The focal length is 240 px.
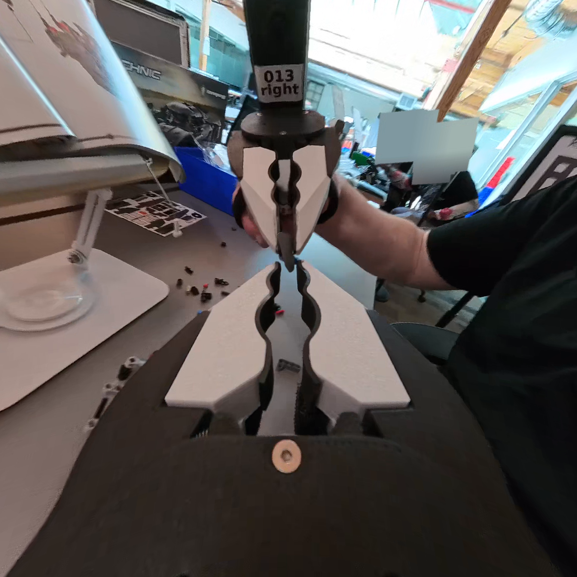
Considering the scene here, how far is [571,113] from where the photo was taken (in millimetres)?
2865

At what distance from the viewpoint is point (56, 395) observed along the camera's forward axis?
0.724ft

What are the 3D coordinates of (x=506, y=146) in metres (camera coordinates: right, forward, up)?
(3.576, 3.976, 2.332)

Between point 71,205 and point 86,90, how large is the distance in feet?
1.116

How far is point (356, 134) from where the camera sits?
2.868 meters

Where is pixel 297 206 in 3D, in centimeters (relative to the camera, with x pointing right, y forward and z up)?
(0.6, 15.2, 5.1)

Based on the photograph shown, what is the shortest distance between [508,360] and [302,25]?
1.123 ft

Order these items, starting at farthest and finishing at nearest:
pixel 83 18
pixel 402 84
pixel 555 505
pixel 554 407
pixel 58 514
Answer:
pixel 402 84 → pixel 83 18 → pixel 554 407 → pixel 555 505 → pixel 58 514

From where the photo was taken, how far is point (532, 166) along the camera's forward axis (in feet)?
2.391

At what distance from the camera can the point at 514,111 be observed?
4216 millimetres

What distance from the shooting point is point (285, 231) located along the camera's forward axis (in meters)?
0.234

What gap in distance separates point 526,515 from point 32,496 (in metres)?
0.369

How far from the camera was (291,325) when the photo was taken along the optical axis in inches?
15.17

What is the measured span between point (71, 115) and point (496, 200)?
1.371m

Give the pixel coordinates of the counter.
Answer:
[329,272]

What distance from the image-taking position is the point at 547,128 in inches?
127.79

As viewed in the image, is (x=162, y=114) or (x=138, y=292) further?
(x=162, y=114)

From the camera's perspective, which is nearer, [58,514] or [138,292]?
[58,514]
